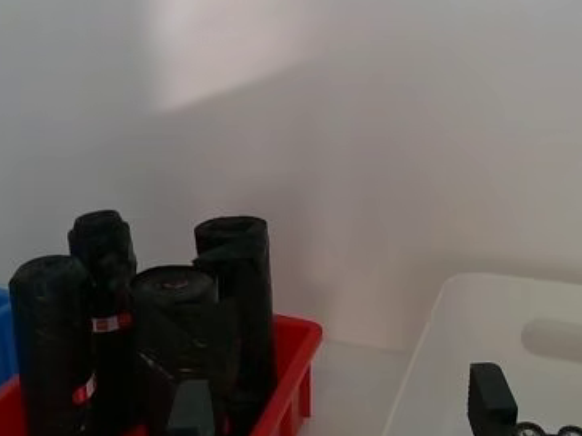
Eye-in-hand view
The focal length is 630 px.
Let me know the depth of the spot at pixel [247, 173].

The spot at pixel [247, 173] sits about 56.4 cm away.

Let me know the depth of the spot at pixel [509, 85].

The spot at pixel [509, 85] sits about 46.3 cm away.

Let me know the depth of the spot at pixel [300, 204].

The spot at pixel [300, 204] sits about 55.8 cm away.

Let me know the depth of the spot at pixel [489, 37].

The spot at pixel [489, 37] sits about 45.6 cm away.

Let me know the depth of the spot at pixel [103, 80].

The spot at pixel [103, 80] sits about 58.2 cm away.

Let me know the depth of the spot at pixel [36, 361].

The spot at pixel [36, 361] sits about 35.2 cm away.

